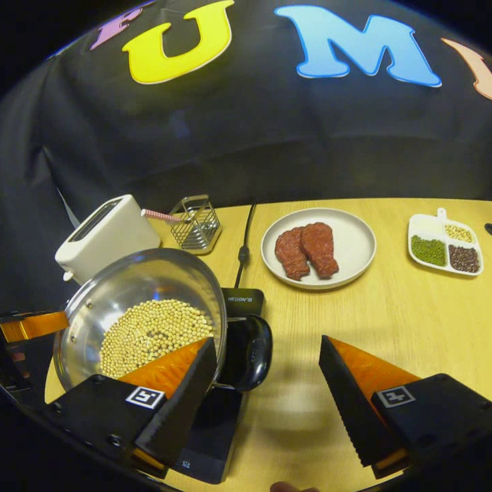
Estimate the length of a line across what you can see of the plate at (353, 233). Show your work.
Real span ≈ 20.7 cm
Edges: (261, 248), (375, 248)
Span in the image = 375 - 261 = 114 px
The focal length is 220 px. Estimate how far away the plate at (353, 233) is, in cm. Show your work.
Distance from the camera = focal length × real span / span in the image = 220 × 20.7 / 114 = 39.9 cm
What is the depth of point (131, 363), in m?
0.202
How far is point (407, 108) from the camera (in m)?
0.324
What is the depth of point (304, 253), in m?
0.374
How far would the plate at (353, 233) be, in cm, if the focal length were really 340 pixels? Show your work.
Distance from the camera = focal length × real span / span in the image = 340 × 20.7 / 114 = 61.7 cm
